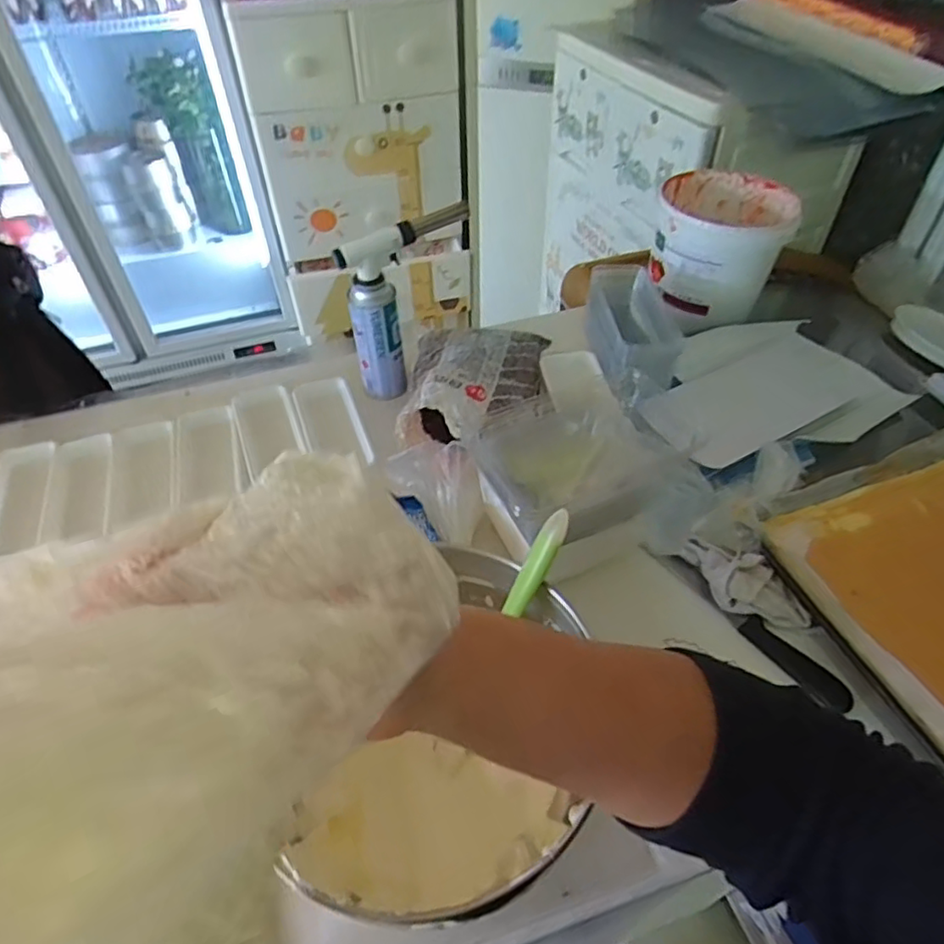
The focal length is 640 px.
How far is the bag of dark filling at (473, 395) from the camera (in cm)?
85.4
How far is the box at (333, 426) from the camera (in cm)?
90.7
